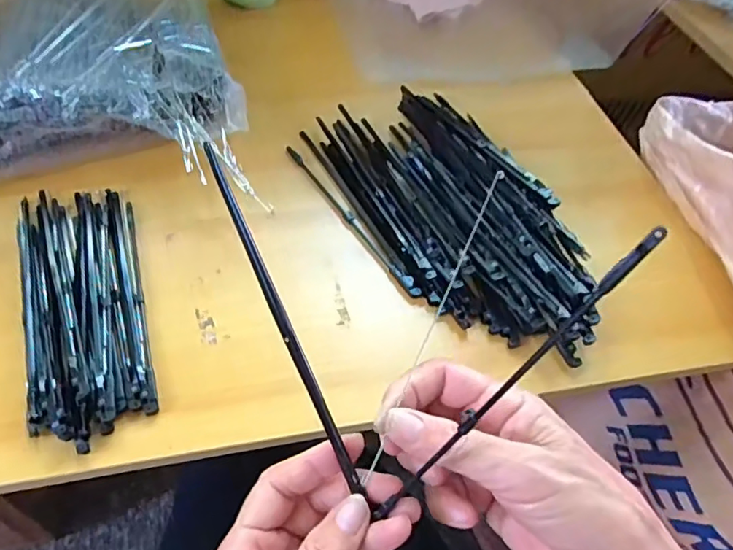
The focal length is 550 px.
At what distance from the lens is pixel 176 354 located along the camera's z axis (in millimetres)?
330

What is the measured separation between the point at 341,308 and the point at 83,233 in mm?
192

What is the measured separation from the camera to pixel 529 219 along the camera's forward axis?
40.7cm

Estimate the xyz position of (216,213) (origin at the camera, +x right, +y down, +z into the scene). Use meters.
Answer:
(-0.113, -0.045, 0.405)

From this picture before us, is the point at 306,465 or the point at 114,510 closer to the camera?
the point at 306,465

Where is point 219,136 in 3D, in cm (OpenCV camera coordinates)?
(-11.0, -10.0, 40.5)

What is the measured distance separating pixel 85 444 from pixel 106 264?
0.130m

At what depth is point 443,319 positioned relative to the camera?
0.382 meters

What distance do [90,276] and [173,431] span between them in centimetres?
12.6

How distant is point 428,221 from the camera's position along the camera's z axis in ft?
1.364

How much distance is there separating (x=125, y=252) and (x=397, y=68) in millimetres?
320

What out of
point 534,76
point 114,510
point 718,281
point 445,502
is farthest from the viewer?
point 114,510

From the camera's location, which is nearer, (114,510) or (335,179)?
(335,179)

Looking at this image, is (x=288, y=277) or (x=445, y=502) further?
(x=288, y=277)

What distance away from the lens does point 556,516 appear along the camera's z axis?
221 mm

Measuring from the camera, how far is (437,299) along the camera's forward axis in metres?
0.384

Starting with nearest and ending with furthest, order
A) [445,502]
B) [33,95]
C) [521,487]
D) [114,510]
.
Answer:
[521,487] < [445,502] < [33,95] < [114,510]

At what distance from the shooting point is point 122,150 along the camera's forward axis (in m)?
0.433

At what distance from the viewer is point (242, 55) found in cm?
54.3

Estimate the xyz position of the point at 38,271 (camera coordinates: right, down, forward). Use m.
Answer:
(-0.220, -0.003, 0.345)

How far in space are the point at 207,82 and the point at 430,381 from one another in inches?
12.02

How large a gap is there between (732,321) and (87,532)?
0.788m

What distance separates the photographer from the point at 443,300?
38.0 centimetres
